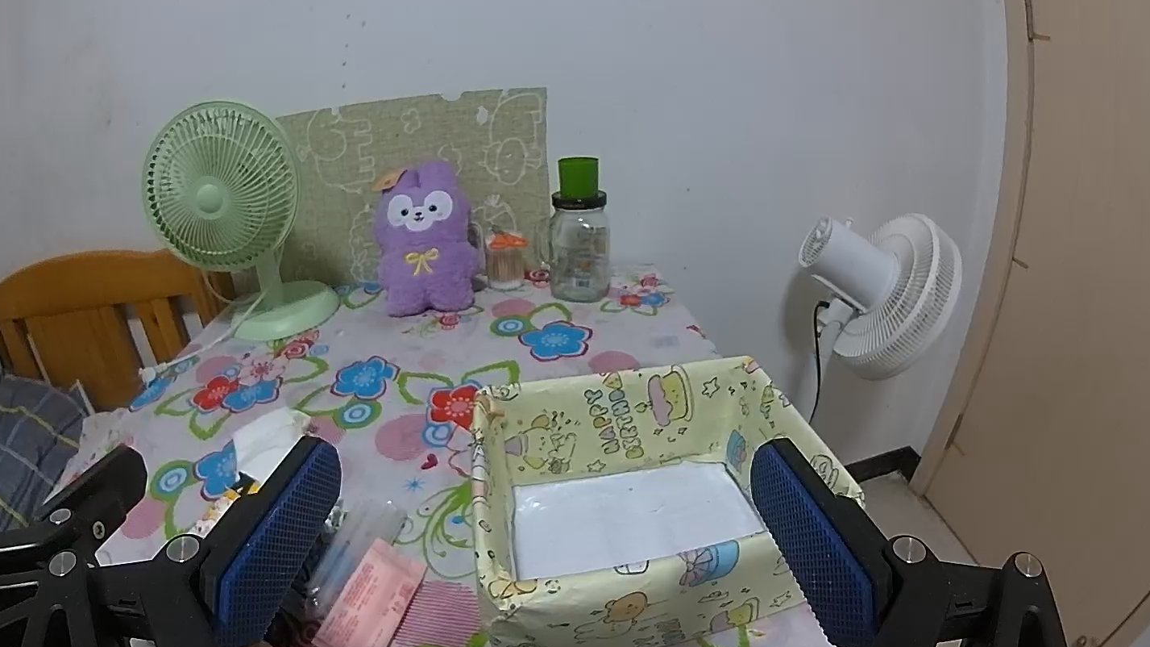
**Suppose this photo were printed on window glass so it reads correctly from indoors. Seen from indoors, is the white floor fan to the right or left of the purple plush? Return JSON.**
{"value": "right"}

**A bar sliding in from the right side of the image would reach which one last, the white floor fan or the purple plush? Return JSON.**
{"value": "the purple plush"}

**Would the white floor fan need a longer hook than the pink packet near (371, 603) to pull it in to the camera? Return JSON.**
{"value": "yes"}

